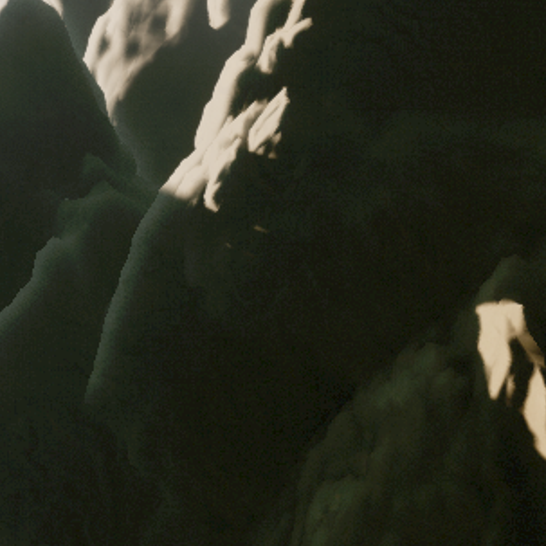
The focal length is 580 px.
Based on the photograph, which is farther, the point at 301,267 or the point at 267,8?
the point at 267,8

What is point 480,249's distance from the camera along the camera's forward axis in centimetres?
1844

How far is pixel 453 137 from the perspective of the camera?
68.0ft

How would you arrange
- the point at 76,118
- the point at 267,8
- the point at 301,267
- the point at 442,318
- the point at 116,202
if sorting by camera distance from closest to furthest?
1. the point at 442,318
2. the point at 301,267
3. the point at 267,8
4. the point at 116,202
5. the point at 76,118

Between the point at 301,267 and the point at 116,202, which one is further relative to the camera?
the point at 116,202

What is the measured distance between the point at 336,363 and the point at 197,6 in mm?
71384

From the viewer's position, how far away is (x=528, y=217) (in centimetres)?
1826

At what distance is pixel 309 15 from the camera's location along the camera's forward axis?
2149 centimetres

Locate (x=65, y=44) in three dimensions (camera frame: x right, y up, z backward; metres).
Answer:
(-17.66, 18.87, -49.87)

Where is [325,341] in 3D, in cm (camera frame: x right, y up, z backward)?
(170, -244, -1995)

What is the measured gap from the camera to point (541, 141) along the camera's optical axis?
19.4 metres

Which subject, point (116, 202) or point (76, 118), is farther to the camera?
point (76, 118)

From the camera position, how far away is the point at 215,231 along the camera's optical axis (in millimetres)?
20767

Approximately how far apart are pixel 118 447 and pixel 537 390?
57.1 ft

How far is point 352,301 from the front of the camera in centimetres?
1930

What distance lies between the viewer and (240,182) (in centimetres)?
2041

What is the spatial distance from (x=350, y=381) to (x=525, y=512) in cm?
765

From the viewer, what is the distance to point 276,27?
75.1ft

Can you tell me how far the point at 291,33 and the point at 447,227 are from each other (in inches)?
338

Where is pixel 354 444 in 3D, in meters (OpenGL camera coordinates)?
(2.48, -5.42, -17.88)

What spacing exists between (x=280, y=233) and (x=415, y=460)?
826 cm

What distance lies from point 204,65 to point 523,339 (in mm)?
74382

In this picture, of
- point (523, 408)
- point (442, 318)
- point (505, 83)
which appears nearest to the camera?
point (523, 408)
